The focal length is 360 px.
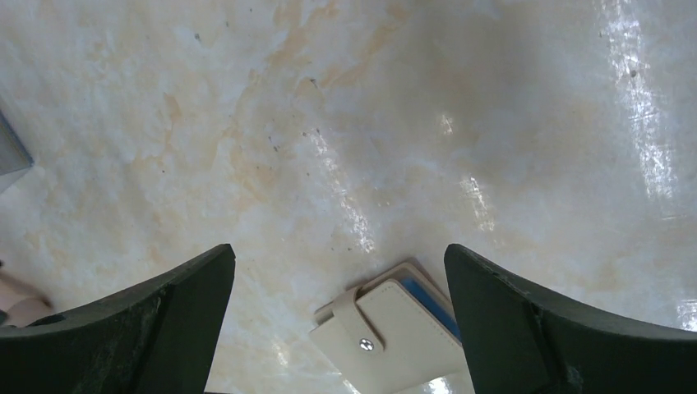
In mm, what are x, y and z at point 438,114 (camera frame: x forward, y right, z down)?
(179, 45, -43)

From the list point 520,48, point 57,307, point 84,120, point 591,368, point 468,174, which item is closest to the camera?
point 591,368

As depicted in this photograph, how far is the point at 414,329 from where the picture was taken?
0.217m

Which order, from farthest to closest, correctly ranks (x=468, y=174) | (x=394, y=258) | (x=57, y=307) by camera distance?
(x=57, y=307), (x=394, y=258), (x=468, y=174)

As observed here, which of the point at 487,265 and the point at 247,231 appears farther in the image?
the point at 247,231

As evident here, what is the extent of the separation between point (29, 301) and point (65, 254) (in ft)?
0.486

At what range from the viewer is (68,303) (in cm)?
47.7

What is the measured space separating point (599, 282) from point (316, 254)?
0.167m

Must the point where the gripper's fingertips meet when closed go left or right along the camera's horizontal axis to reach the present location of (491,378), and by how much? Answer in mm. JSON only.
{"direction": "right", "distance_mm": 45}

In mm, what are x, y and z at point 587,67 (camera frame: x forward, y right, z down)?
(147, 100, -55)

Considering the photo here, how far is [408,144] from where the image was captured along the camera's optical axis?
19.2 cm

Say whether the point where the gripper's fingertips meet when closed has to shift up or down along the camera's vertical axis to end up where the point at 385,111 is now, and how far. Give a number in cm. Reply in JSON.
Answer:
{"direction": "up", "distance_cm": 6.8}

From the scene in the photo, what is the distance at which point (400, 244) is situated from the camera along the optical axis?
219 mm

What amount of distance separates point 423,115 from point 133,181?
0.259 metres

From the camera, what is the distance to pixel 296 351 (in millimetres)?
308

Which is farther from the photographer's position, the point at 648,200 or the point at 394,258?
the point at 394,258

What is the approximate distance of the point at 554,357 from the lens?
2.84 inches

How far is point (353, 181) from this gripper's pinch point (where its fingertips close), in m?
0.074

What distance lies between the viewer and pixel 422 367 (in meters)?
0.230

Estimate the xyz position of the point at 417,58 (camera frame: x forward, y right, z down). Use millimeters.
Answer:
(173, 33, -69)

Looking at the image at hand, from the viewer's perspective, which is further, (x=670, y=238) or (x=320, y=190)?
(x=320, y=190)

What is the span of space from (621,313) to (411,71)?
165 millimetres

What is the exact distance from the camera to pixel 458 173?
0.187 m

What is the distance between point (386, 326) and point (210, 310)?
5.29 inches

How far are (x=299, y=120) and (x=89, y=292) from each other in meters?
0.401

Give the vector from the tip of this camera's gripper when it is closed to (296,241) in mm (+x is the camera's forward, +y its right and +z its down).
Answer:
(106, -34, 10)

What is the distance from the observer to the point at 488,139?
0.174 m
